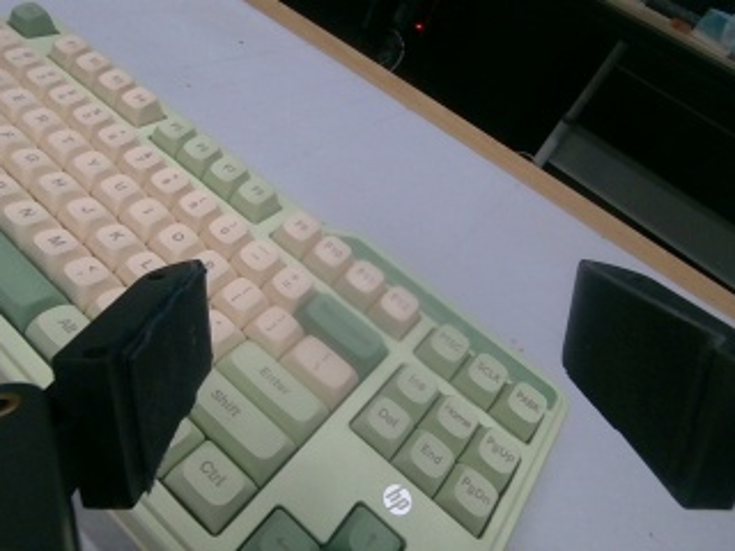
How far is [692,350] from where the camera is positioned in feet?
0.241

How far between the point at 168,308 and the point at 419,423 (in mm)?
134

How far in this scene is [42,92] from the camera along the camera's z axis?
238 mm

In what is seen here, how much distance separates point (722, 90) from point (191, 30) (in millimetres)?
1113

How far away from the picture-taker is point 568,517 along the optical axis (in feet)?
0.719

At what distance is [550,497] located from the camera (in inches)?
8.79

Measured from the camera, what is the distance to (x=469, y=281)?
1.016ft

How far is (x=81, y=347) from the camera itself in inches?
2.56

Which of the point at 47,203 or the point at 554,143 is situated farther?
the point at 554,143

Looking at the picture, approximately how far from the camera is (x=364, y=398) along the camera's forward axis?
7.47 inches

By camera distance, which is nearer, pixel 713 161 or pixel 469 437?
pixel 469 437

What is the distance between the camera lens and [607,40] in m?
1.432

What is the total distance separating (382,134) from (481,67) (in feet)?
4.865

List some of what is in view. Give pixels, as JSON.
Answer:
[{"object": "keyboard", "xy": [210, 285]}]

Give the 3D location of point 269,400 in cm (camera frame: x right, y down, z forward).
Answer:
(-3.4, 4.3, 17.1)

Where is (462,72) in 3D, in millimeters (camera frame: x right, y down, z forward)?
(332, -712, 1758)

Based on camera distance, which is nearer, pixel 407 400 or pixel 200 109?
pixel 407 400

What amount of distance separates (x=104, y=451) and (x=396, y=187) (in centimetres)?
30.6
